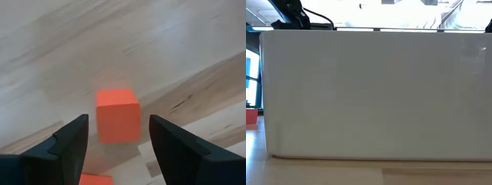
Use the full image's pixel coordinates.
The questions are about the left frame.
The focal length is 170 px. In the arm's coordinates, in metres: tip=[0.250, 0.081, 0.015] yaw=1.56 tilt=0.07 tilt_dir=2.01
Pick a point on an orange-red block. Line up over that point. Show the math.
Orange-red block: at (118, 115)
Spot straight below the gripper: (121, 120)
Error right in the image ≈ -0.002 m
Error up in the image ≈ 0.003 m
Image right, in the arm's axes = (cos(yaw), sin(yaw)) = (cos(1.56), sin(1.56)) = (0.011, 1.000)
Image up, in the arm's axes = (-sin(yaw), cos(yaw)) = (-1.000, 0.011)
Move = error right × image right + error up × image up = -0.002 × (0.011, 1.000) + 0.003 × (-1.000, 0.011) = (-0.003, -0.002) m
New position = tip + move = (0.250, 0.081) + (-0.003, -0.002) = (0.247, 0.079) m
Distance to move = √((-0.003)² + (-0.002)²) = 0.004 m
Lined up to begin with (within 0.02 m)? 0.004 < 0.02, so yes
